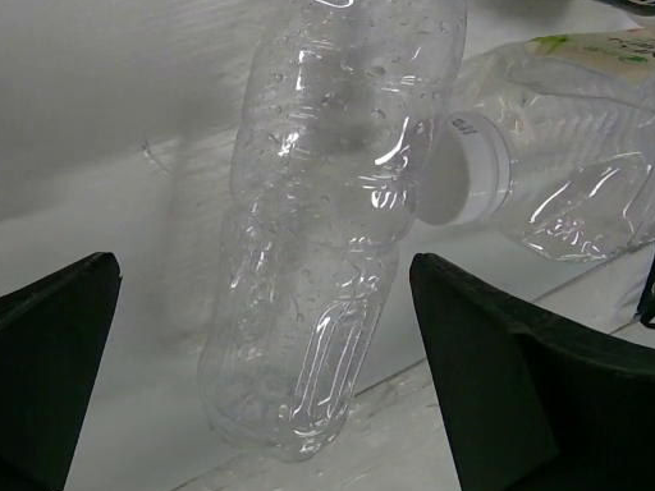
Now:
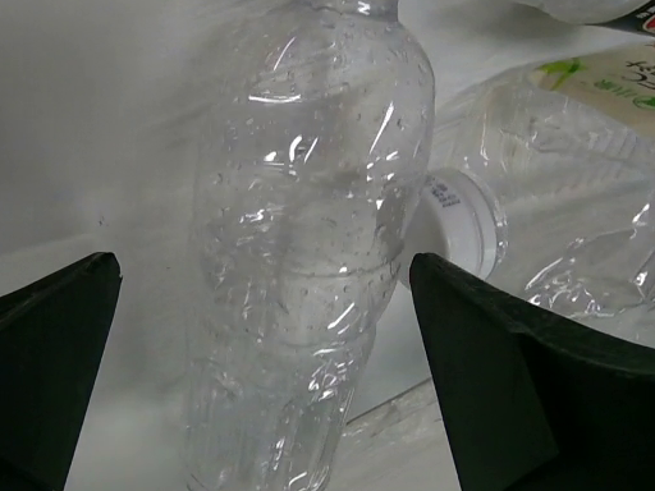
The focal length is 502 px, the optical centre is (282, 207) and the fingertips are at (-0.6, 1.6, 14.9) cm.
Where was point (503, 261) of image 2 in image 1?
[512, 198]
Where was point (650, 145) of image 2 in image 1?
[636, 89]
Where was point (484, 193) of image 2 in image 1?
[498, 128]
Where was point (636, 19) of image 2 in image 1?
out of view
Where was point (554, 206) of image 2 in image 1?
[556, 148]
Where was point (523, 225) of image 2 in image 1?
[530, 163]
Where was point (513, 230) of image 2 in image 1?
[522, 170]
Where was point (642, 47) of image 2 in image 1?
[618, 32]
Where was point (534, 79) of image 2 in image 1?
[530, 48]
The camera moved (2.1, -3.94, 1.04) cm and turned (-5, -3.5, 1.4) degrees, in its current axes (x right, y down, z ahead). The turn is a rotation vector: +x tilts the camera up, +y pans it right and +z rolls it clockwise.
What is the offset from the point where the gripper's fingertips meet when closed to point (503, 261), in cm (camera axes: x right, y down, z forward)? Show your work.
Match in image 1: (512, 198)
Lens distortion: small
Corrected for the turn = (512, 198) rotated by (5, 3.5, -1.4) degrees = (551, 147)
Shift in y = 147 - 261 = -114 px
Pixels from centre = 147 - 207 = -60 px
Depth = (focal length × move down - pixels from centre × move ahead) / shift = (502 × (-3.94) - (-60) × 1.04) / (-114) = (-1977.88 - (-62.4)) / (-114) = -1915.48 / (-114) = 16.8 cm
Right of the camera = (x - centre x) × depth / focal length = (503 - 282) × 16.8 / 502 = 7.4 cm
Down from the camera = (y - centre y) × depth / focal length = (261 - 207) × 16.8 / 502 = 1.8 cm
Offset = (right, down, depth) - fingertips = (7.4, 1.8, 16.8) - (-0.6, 1.6, 14.9) = (8.0, 0.2, 1.9) cm
Between the fingers? no
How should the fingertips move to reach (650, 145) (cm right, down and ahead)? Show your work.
Match in image 1: (636, 89)
Lens distortion: small
Corrected for the turn = (636, 89) rotated by (5, 3.5, -1.4) degrees = (691, 25)
Shift in y = 25 - 145 = -120 px
Pixels from centre = 25 - 207 = -182 px
Depth = (focal length × move down - pixels from centre × move ahead) / shift = (502 × (-3.94) - (-182) × 1.04) / (-120) = (-1977.88 - (-189.28)) / (-120) = -1788.6 / (-120) = 14.9 cm
Right of the camera ≈ 11.1 cm
Down from the camera ≈ -1.9 cm
Offset = (right, down, depth) - fingertips = (11.1, -1.9, 14.9) - (-0.6, 1.6, 14.9) = (11.7, -3.5, 0.0) cm
Between the fingers? no
